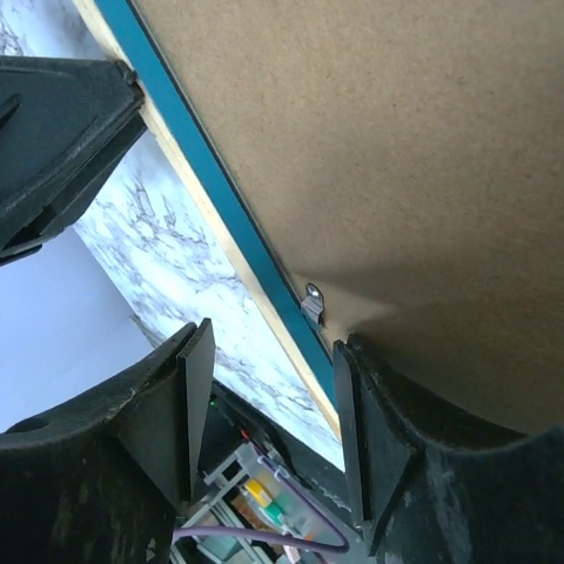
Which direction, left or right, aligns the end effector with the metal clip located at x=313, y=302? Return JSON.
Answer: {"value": "right"}
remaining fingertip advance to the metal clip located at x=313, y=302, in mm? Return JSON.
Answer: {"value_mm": 11}
